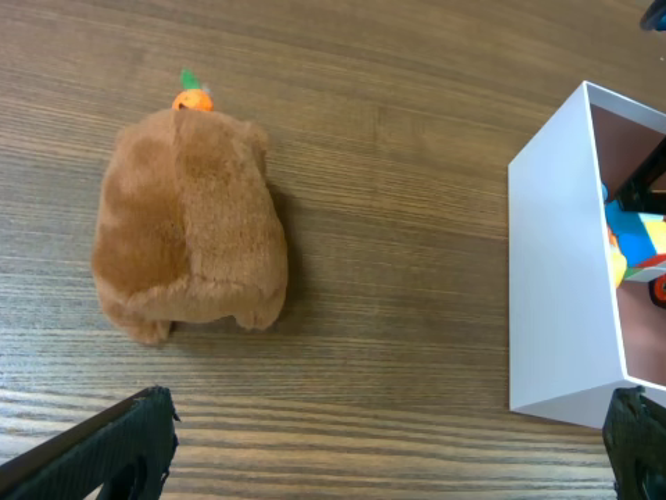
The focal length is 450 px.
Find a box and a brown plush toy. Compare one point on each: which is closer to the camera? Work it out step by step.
Box: at (595, 342), depth ≈ 20.9 cm
Brown plush toy: at (189, 254), depth ≈ 17.1 cm
Depths: 17.1 < 20.9
Closer: brown plush toy
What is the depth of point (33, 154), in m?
0.241
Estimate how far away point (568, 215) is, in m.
0.257
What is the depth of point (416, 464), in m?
0.234
